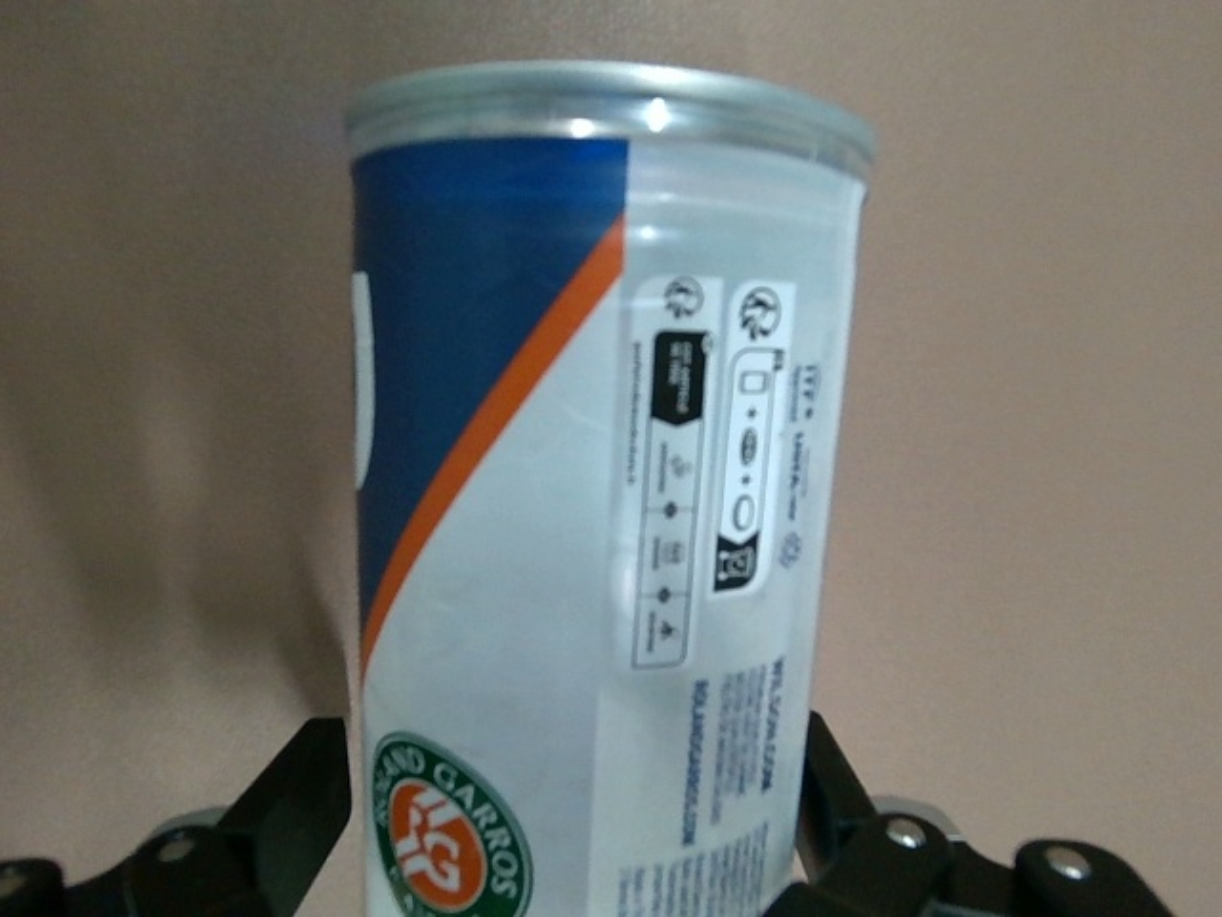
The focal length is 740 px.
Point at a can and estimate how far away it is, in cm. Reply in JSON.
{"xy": [608, 249], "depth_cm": 8.2}
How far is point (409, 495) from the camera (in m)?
0.092
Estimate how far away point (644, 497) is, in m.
0.088
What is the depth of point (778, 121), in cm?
8.6
